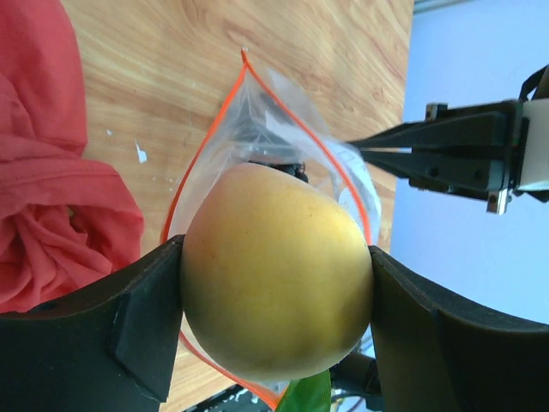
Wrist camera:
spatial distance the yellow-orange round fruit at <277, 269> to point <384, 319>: 4.2 cm
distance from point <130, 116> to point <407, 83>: 75.8 cm
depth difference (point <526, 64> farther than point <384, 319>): 57.2 cm
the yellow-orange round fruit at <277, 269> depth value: 10.5 cm
